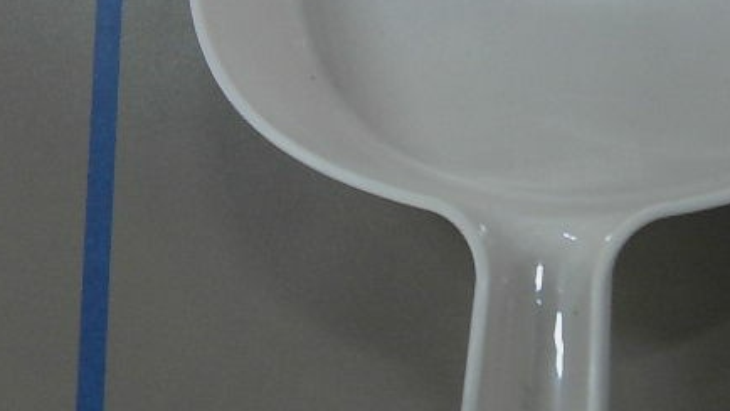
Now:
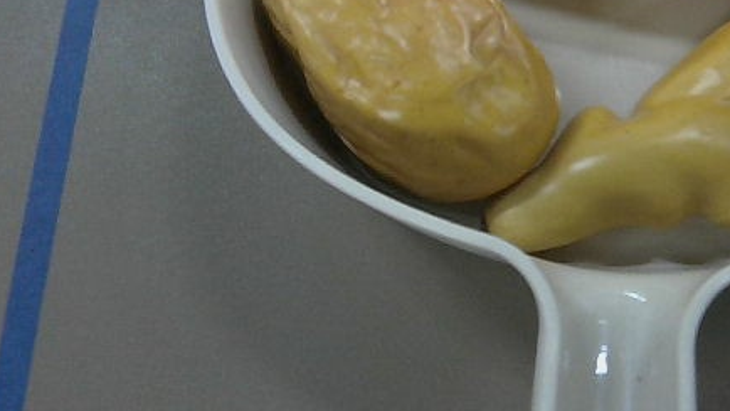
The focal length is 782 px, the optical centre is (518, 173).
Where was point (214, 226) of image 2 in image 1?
[239, 273]
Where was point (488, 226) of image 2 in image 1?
moved
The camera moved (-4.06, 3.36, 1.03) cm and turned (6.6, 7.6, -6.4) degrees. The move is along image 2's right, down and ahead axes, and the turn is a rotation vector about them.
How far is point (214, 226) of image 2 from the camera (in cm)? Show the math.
Match in image 1: (239, 273)
Lens distortion: small
Corrected for the turn = (239, 273) rotated by (-6.6, -7.6, 6.4) degrees = (93, 335)
Shift in x = 93 - 214 = -121 px
Pixels from centre = 93 - 518 = -425 px
Depth = (focal length · move right - pixels from centre · move ahead) / shift = (782 · (-4.06) - (-425) · 1.03) / (-121) = (-3174.92 - (-437.75)) / (-121) = -2737.17 / (-121) = 22.6 cm
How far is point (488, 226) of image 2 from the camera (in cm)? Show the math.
Match in image 1: it moved, so can't triangulate
Estimated depth ≈ 21.6 cm
